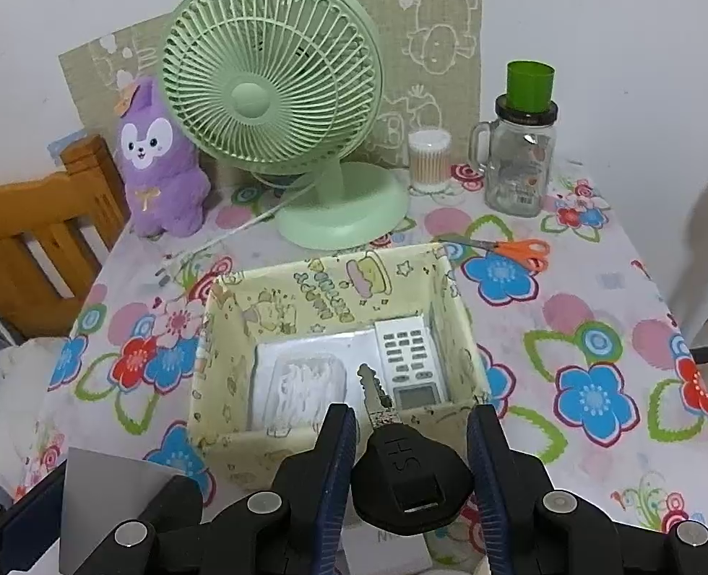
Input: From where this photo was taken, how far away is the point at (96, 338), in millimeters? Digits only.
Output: 476
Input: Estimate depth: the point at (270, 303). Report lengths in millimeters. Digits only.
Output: 382
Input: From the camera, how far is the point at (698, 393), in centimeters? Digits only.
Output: 31.5
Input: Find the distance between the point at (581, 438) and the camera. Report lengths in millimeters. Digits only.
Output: 314
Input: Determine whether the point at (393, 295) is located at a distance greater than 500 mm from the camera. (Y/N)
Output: N
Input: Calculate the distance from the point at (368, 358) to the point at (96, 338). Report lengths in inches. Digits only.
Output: 13.4
